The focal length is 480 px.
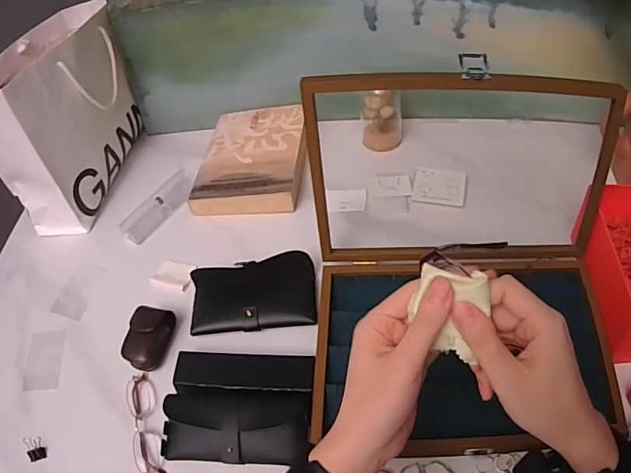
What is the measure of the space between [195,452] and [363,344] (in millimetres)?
276

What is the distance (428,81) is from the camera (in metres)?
0.459

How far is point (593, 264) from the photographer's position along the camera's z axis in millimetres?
541

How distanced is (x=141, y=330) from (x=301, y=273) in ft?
0.742

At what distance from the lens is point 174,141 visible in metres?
0.894

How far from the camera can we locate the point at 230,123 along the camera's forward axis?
34.56 inches

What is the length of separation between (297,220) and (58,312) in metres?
0.409

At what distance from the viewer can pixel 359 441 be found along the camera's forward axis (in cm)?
30.0

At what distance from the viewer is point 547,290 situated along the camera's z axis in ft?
1.929

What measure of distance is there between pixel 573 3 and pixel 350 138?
1.571ft

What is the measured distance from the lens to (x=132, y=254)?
0.731 metres

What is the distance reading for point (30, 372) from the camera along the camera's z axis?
0.609 m

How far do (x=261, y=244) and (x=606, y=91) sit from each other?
50.3 cm

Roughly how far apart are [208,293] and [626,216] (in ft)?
1.995

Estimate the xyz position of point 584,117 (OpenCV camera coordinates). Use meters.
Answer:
(0.528, -0.247, 0.826)

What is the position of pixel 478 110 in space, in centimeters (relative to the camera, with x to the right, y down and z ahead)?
(30.7, -24.4, 85.8)

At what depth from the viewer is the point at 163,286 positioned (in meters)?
0.671

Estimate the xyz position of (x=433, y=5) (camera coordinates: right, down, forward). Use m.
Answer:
(0.190, -0.390, 0.718)
